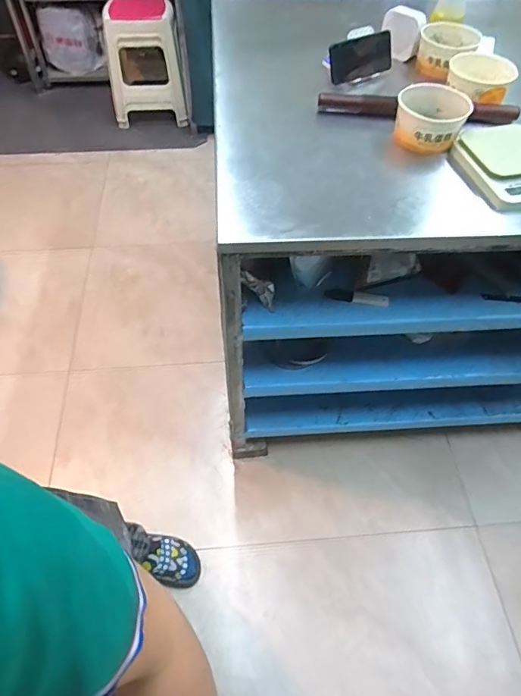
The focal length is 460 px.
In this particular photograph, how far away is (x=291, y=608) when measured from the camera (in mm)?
1203

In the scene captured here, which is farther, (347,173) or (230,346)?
(230,346)

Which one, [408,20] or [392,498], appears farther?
[392,498]

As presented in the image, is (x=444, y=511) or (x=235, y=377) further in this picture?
(x=444, y=511)

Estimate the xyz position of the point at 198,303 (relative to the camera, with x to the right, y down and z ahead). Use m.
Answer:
(-0.241, -0.173, 1.811)

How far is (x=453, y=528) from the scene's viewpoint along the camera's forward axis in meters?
1.32

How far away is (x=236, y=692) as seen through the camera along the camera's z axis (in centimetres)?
109.7

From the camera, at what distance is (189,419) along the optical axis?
150.4 centimetres

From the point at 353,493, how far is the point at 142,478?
0.64m

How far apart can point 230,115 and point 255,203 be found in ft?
1.00

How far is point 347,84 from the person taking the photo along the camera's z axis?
1020 mm

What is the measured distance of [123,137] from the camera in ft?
7.94

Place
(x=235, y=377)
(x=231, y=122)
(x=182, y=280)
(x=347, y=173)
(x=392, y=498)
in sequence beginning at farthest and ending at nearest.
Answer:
1. (x=182, y=280)
2. (x=392, y=498)
3. (x=235, y=377)
4. (x=231, y=122)
5. (x=347, y=173)

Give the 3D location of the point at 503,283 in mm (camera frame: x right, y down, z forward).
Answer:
(513, -135, 976)

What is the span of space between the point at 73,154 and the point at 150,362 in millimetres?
1408

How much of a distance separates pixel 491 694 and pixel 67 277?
73.00 inches

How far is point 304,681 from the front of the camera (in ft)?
3.63

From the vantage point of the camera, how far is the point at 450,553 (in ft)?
4.21

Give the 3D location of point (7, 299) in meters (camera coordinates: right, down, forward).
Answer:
(-0.961, -0.186, 1.765)

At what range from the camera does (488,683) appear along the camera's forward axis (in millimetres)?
1116

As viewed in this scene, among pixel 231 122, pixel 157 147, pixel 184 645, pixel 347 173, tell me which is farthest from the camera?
pixel 157 147

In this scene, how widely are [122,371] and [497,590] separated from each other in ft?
4.28

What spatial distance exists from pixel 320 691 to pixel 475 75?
140.1 cm
